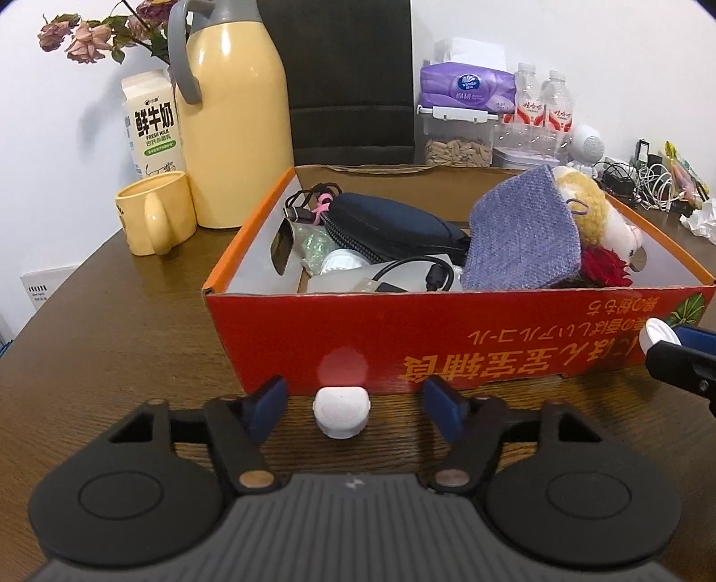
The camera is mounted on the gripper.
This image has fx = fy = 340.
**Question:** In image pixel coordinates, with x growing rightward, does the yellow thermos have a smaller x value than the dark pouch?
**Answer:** yes

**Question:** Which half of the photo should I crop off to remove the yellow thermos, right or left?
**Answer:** left

